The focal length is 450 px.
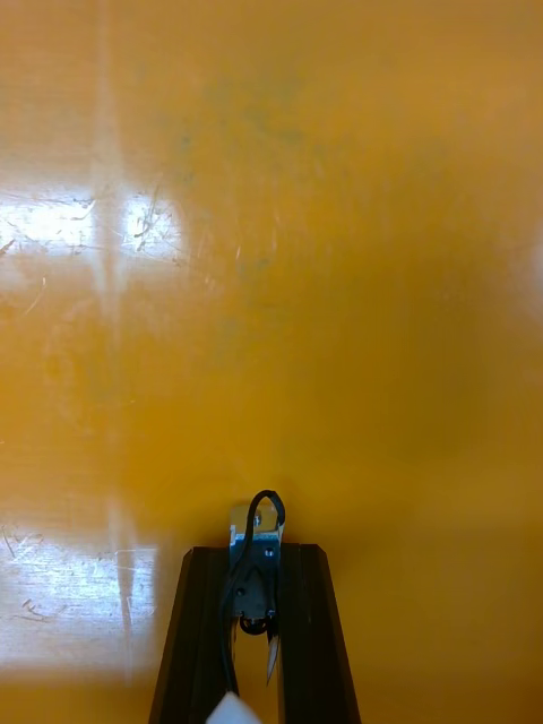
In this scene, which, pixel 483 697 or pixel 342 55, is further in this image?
pixel 483 697

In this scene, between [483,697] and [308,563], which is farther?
[483,697]

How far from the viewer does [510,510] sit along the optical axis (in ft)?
0.332

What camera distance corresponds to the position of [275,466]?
0.320ft

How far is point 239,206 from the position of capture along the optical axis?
86mm

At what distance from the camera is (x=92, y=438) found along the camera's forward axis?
95 mm

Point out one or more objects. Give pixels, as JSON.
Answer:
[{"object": "black cable", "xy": [235, 574]}]

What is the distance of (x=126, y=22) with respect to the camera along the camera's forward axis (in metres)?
0.079

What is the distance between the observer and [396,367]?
0.093m

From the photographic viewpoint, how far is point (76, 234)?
87mm

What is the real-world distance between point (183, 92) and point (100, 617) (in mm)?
116

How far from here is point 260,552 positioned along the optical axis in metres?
0.094

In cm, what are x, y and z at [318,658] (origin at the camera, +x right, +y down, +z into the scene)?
(0.9, 5.0, 7.1)

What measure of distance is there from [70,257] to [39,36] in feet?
0.129

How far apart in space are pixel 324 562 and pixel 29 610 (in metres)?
0.071

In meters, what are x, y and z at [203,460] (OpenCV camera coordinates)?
(-0.013, 0.024, 0.097)
